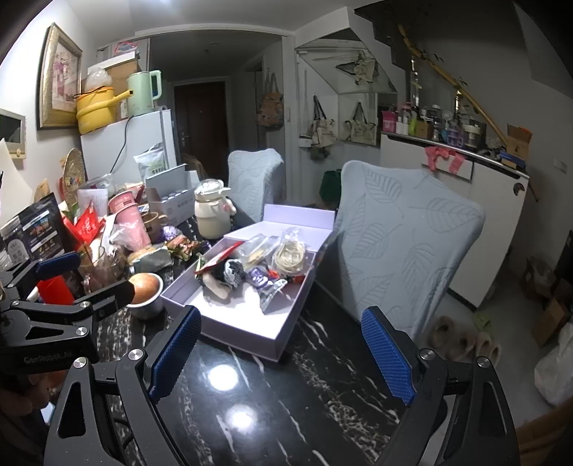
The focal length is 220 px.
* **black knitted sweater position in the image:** black knitted sweater not found
